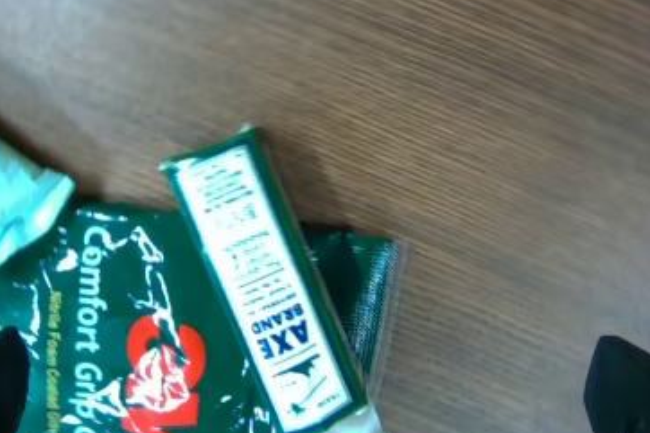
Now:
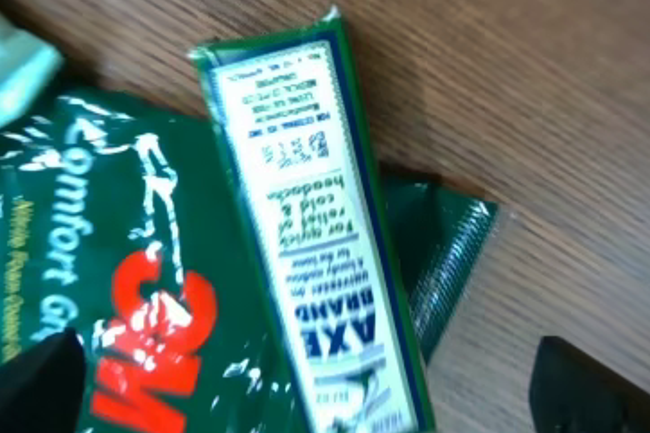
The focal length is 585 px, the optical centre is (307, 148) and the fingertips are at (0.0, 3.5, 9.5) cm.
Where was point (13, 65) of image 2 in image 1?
[43, 194]
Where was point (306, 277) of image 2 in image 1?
[254, 301]
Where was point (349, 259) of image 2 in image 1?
[281, 284]
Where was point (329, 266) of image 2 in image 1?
[268, 292]
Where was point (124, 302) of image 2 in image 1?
[136, 359]
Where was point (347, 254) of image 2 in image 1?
[279, 281]
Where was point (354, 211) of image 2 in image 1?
[279, 251]
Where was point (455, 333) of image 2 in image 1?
[387, 343]
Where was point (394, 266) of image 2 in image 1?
[321, 290]
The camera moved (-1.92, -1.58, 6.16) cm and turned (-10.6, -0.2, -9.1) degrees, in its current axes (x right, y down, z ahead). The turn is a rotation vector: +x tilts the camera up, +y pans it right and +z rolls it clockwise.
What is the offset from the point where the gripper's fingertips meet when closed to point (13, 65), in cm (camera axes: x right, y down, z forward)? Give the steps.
Match in image 1: (43, 194)
Lens distortion: small
Corrected for the turn = (43, 194) rotated by (10.6, 0.2, 9.1) degrees = (48, 43)
Disparity in x = 48 - 13 = 35 px
Pixels from centre = 48 - 307 = -259 px
Depth = (focal length * move right - pixels from centre * move ahead) / disparity = (585 * (-1.92) - (-259) * 6.16) / 35 = (-1123.2 - (-1595.44)) / 35 = 472.24 / 35 = 13.5 cm
Right of the camera = (x - centre x) * depth / focal length = (13 - 307) * 13.5 / 585 = -6.8 cm
Down from the camera = (y - centre y) * depth / focal length = (65 - 148) * 13.5 / 585 = -1.9 cm
Offset = (right, down, depth) - fingertips = (-6.8, -1.9, 13.5) - (0.0, 3.5, 9.5) = (-6.8, -5.4, 4.0) cm
Would the fingertips close on that exact spot? no
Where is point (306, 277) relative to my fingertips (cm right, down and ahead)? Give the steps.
Match in image 1: (254, 301)
Lens distortion: small
Corrected for the turn = (254, 301) rotated by (10.6, 0.2, 9.1) degrees = (243, 180)
Disparity in y = 180 - 277 = -97 px
Pixels from centre = 180 - 148 = 32 px
Depth = (focal length * move down - pixels from centre * move ahead) / disparity = (585 * (-1.58) - 32 * 6.16) / (-97) = (-924.3 - 197.12) / (-97) = -1121.42 / (-97) = 11.6 cm
Right of the camera = (x - centre x) * depth / focal length = (306 - 307) * 11.6 / 585 = 0.0 cm
Down from the camera = (y - centre y) * depth / focal length = (277 - 148) * 11.6 / 585 = 2.6 cm
Offset = (right, down, depth) - fingertips = (0.0, 2.6, 11.6) - (0.0, 3.5, 9.5) = (0.0, -0.9, 2.1) cm
Would the fingertips close on that exact spot? no
